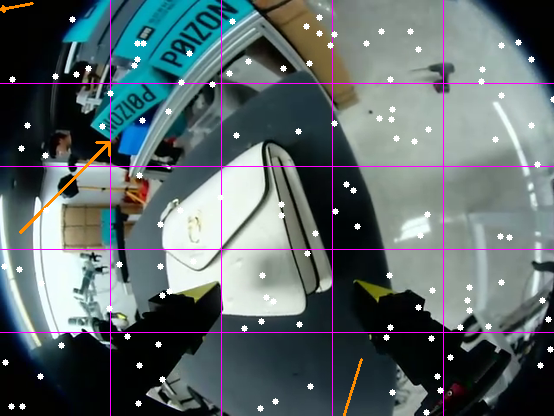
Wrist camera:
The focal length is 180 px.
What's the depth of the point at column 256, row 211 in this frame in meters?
0.125
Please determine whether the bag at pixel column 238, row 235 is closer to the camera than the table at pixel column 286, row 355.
yep
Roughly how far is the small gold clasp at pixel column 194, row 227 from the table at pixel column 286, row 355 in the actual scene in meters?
0.180
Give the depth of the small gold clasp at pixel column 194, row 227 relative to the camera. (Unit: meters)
0.160
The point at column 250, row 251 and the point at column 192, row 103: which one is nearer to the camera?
point at column 250, row 251
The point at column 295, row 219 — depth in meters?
0.128
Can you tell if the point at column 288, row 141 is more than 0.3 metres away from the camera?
nope
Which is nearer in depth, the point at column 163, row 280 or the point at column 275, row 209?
point at column 275, row 209
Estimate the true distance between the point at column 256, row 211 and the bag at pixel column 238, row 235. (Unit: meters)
0.025
